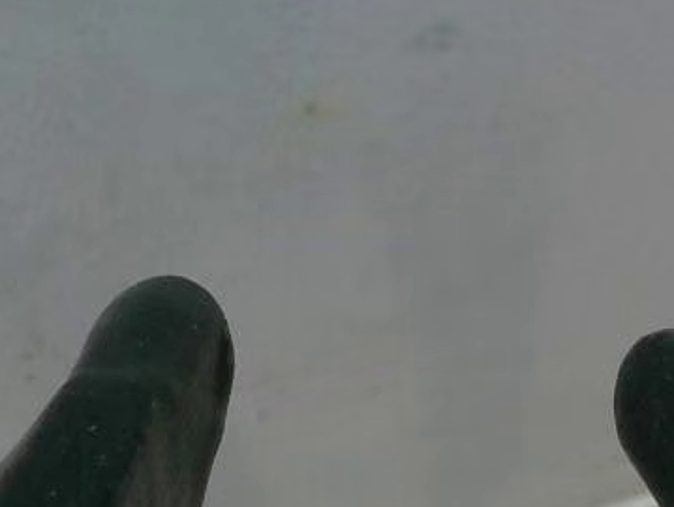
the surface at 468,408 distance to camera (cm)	63
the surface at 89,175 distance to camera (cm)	41
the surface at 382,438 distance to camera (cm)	63
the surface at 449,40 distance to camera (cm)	42
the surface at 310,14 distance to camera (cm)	39
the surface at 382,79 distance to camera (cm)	43
